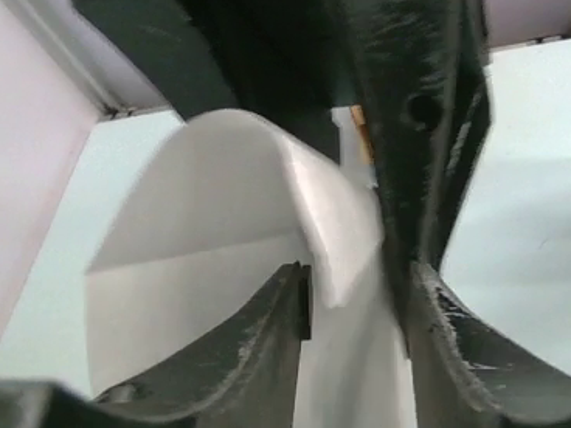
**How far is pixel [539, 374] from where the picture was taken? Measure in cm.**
7.9 cm

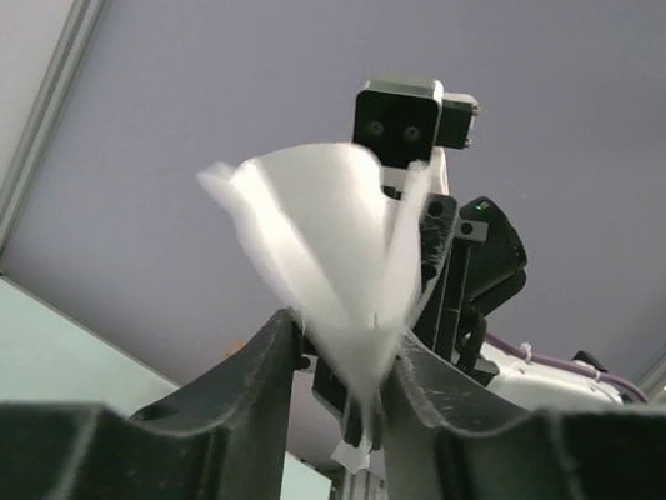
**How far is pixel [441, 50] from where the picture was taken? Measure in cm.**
69.6 cm

